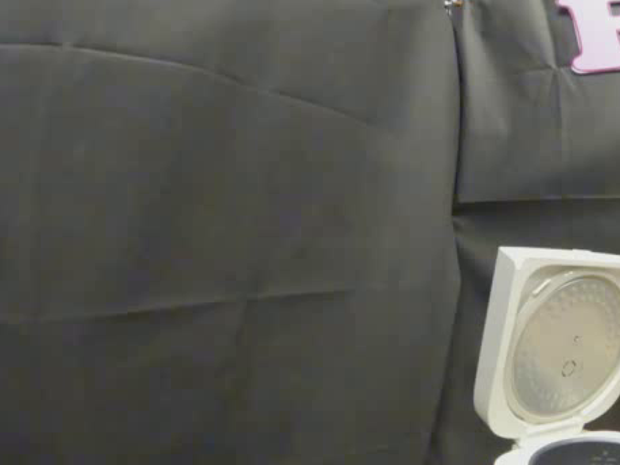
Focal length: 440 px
Question: What distance is the surface at (274, 30) from the camera at? Give it in centimeters. Leave out the unit.
Answer: 76.3

Question: the surface at (236, 302) further than 100 cm from cam
Reply YES or NO.
Answer: NO

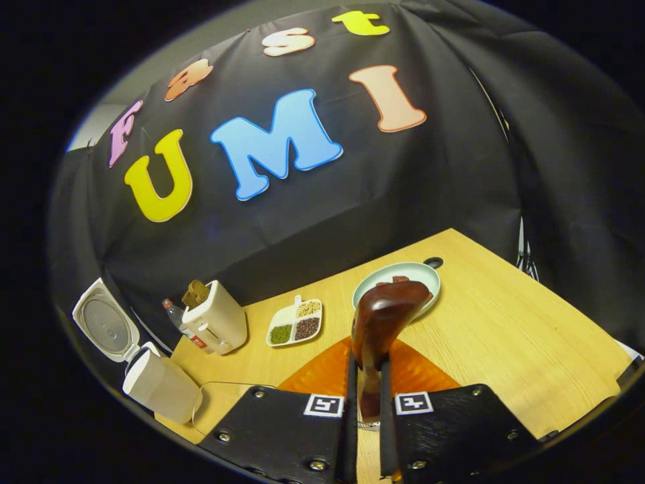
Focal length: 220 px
Question: What distance is the surface at (459, 278) from the camera at? Give it in centimeters. Leave out the unit.
Answer: 38.3

Question: the surface at (297, 156) further than 100 cm from cam
Reply YES or NO.
Answer: NO

